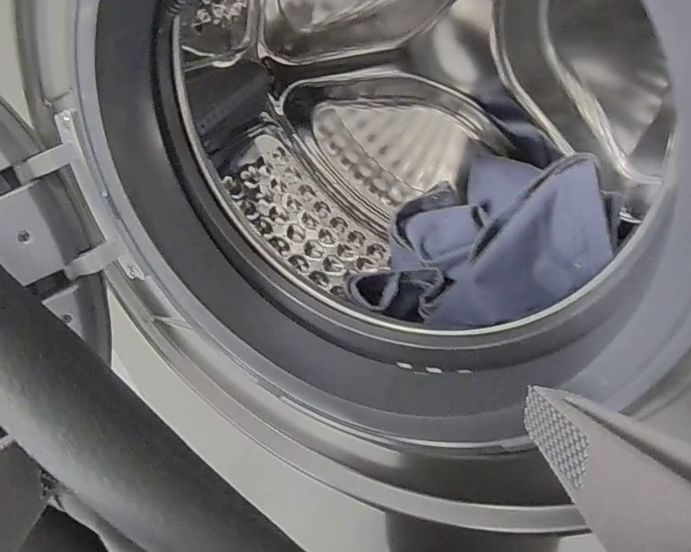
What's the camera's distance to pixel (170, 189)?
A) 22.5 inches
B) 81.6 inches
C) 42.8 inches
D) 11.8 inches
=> D
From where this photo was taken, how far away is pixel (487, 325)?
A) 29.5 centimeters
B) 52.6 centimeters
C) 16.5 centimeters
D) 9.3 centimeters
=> A
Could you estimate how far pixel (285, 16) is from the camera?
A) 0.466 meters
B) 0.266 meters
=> A
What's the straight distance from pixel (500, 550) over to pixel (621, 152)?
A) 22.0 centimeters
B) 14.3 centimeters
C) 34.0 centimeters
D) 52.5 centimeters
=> C
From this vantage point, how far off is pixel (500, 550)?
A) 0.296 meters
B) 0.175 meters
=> A
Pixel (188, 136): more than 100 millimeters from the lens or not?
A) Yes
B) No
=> A
